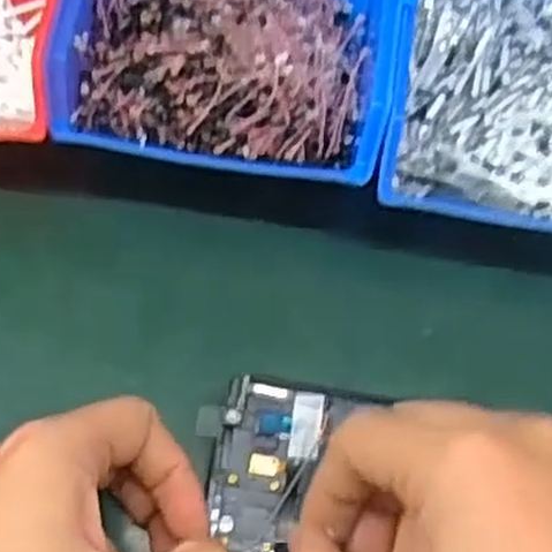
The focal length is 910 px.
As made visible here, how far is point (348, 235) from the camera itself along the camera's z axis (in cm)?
37.4

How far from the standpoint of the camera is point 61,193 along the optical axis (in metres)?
0.38

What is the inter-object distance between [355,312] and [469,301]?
46mm

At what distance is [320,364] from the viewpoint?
357 millimetres

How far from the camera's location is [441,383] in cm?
35.5

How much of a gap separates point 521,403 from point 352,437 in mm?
113

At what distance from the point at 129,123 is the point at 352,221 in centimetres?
9.8

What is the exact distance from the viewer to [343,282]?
0.37 m

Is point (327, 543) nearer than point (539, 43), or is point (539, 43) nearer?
point (327, 543)

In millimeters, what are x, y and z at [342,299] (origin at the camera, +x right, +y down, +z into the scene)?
(27, 9, 366)

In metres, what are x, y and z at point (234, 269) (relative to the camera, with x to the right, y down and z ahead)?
(-0.017, -0.003, 0.369)

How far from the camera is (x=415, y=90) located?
37.9 cm

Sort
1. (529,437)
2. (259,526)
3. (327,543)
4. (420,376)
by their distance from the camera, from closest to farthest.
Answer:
1. (529,437)
2. (327,543)
3. (259,526)
4. (420,376)

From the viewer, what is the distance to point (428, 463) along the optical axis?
0.775 feet

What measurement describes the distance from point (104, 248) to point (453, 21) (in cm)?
17.3

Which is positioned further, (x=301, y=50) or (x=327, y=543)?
(x=301, y=50)

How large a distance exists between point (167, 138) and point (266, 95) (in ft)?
0.14

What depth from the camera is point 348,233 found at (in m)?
0.37

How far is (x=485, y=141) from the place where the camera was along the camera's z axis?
37.2 centimetres

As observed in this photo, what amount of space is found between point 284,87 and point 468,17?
0.308ft

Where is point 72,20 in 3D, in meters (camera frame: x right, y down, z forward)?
(-0.074, -0.092, 0.330)

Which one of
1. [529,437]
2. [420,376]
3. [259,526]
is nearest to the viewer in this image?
[529,437]

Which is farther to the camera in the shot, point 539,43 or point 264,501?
point 539,43
